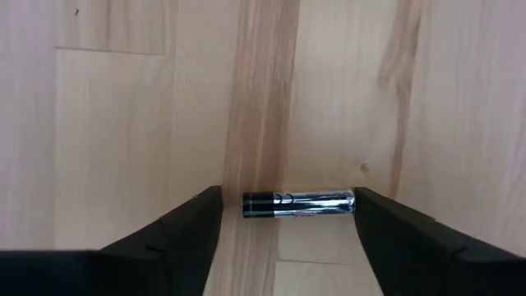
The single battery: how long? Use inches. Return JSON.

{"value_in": 1.7}

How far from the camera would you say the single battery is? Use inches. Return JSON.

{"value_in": 3.9}

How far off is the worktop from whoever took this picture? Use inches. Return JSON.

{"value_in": 3.9}

